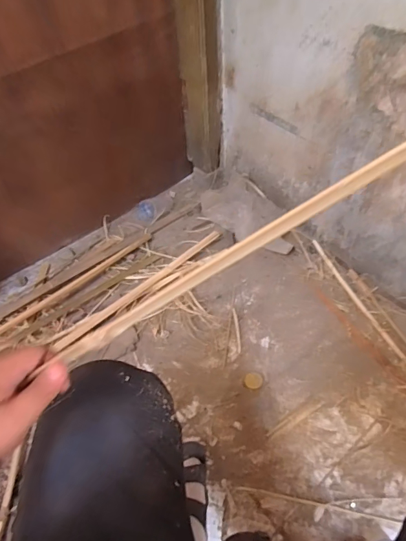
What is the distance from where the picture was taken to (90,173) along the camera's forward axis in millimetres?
1100

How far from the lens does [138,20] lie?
0.965 meters

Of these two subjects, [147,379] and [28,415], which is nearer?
[28,415]

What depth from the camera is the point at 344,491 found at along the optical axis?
0.767 metres

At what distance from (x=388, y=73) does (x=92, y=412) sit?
2.488 ft

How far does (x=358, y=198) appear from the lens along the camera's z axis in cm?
95.2

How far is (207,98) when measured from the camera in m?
1.101

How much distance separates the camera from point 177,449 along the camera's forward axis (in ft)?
1.606

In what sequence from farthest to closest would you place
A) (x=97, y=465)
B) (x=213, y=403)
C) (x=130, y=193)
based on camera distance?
(x=130, y=193), (x=213, y=403), (x=97, y=465)

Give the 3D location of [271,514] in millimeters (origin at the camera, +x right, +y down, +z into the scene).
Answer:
(127, 451, 751)

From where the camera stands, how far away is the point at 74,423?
1.499 ft

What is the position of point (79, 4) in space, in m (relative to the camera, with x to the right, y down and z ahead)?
(-0.264, -0.571, 0.875)

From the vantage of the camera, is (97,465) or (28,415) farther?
(97,465)

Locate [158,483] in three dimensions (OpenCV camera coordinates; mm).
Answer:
(-50, 238, 456)

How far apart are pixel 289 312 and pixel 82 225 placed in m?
0.634

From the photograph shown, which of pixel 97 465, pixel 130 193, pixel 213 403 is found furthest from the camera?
pixel 130 193

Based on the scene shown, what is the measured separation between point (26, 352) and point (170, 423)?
8.47 inches

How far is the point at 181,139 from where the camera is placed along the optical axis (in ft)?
4.111

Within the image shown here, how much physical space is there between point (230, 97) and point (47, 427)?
956 millimetres

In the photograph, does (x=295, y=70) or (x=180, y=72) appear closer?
(x=295, y=70)

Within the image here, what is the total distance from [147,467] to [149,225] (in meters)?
0.840

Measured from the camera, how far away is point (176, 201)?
1.303 meters

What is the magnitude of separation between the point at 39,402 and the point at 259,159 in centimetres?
97.2
